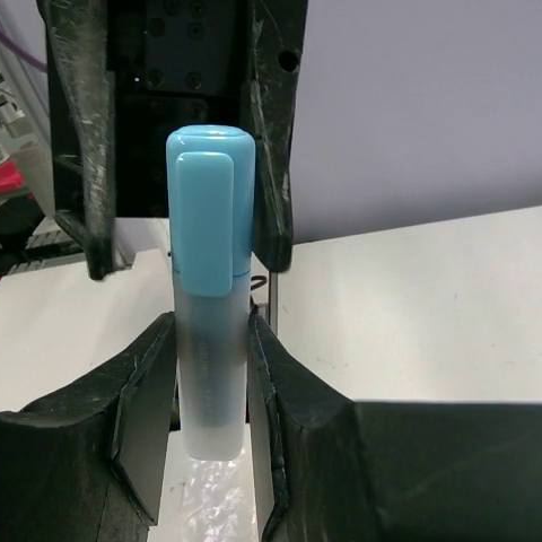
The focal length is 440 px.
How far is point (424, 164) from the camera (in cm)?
72.2
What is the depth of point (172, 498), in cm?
48.6
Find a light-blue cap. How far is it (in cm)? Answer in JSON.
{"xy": [210, 158], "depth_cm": 11.3}
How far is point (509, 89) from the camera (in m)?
0.641
